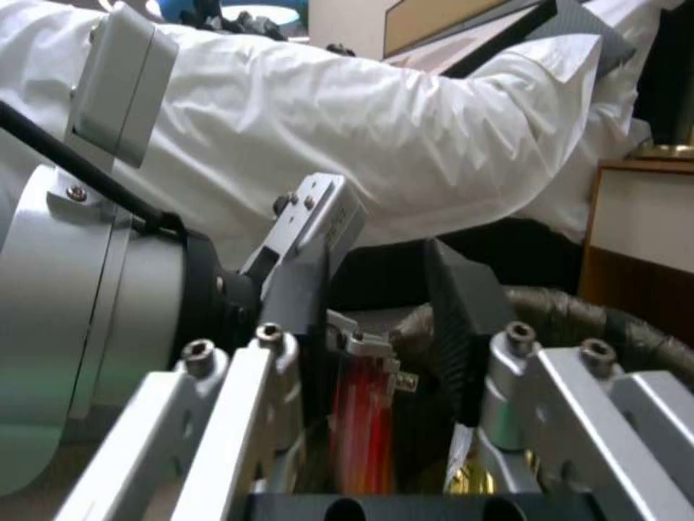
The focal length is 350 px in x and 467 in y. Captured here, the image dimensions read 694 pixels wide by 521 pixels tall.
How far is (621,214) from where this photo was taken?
0.810m

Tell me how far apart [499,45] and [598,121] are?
29.4cm

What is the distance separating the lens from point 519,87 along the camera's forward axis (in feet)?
2.199

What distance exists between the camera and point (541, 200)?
31.00 inches

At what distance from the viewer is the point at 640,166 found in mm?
759

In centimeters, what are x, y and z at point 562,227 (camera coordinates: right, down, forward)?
(50.9, -5.8, 82.9)

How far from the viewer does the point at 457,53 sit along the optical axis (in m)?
0.829

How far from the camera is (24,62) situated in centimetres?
42.3

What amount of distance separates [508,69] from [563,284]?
1.497 ft

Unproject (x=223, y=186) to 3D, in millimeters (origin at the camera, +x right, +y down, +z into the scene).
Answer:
(-174, -78, 495)

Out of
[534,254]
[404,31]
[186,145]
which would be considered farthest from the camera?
[404,31]

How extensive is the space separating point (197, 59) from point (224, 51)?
0.041 meters

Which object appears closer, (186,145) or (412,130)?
(186,145)

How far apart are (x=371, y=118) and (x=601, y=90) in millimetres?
661

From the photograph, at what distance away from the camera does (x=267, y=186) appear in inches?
20.36

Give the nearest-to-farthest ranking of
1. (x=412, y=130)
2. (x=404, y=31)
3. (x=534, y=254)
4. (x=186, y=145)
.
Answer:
(x=186, y=145)
(x=412, y=130)
(x=534, y=254)
(x=404, y=31)

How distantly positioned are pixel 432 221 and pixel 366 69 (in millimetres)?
230

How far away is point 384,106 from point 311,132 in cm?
13.1

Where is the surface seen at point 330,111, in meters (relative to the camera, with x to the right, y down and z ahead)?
(-0.027, -0.171, 0.542)

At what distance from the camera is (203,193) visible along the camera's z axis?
19.18 inches

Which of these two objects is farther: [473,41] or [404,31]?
[404,31]

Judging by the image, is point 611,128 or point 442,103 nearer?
point 442,103

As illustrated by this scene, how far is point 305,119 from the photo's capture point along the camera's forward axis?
0.529m
